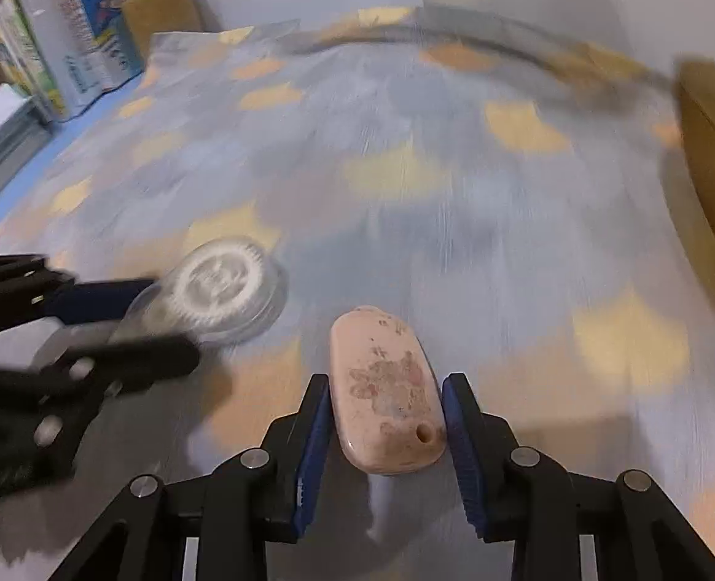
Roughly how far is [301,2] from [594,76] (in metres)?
0.321

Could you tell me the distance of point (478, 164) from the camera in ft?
0.602

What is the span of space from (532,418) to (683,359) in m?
0.076

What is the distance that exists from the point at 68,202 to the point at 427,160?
0.923ft

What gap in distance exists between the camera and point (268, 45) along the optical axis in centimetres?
31.3

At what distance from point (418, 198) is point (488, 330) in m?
0.074

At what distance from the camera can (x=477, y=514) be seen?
0.214 feet

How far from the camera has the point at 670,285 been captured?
0.130 m

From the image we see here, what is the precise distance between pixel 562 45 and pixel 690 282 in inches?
8.01

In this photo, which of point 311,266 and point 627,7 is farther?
point 627,7

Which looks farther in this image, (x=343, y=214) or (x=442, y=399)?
(x=343, y=214)

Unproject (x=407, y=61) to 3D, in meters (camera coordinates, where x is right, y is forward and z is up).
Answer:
(0.035, 0.245, 0.172)

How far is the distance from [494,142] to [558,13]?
0.192 metres

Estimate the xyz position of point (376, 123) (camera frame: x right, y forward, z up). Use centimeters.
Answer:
(1.1, 21.1, 10.0)

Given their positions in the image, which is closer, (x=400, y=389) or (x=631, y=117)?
(x=400, y=389)

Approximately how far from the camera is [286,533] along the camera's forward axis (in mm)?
62

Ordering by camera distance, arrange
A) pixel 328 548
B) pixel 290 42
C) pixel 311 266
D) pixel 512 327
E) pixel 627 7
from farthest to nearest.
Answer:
1. pixel 290 42
2. pixel 627 7
3. pixel 311 266
4. pixel 512 327
5. pixel 328 548

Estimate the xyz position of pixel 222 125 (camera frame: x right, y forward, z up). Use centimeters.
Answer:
(-10.0, 24.6, 11.9)

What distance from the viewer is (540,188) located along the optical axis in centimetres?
17.0

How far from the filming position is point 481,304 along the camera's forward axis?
142 mm

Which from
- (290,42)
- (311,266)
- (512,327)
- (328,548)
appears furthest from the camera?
(290,42)

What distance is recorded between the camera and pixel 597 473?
99 millimetres

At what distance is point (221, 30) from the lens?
1.306ft
